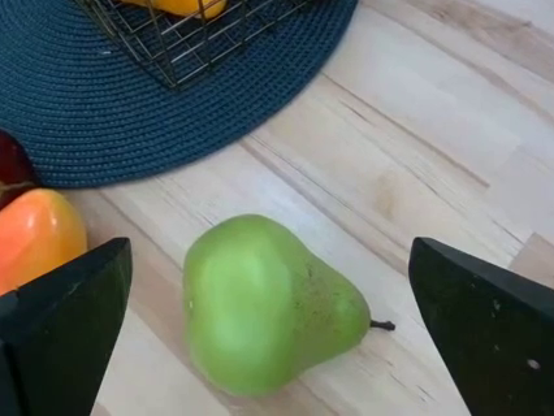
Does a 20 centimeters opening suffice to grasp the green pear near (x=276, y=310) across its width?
yes
